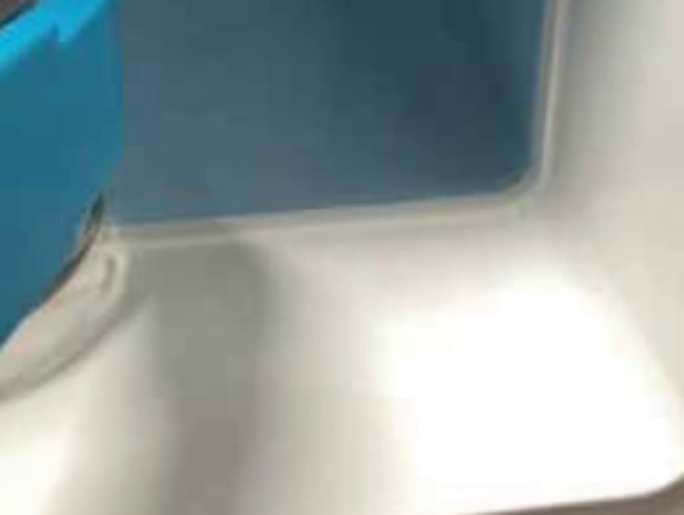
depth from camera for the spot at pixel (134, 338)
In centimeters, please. 21.6cm
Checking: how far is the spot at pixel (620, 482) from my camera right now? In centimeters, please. 18.6cm
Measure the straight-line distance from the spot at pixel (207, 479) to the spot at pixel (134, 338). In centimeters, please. 3.9cm
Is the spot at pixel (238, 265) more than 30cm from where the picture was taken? no
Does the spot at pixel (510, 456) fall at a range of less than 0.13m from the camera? no
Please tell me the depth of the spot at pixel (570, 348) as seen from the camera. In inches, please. 8.2in
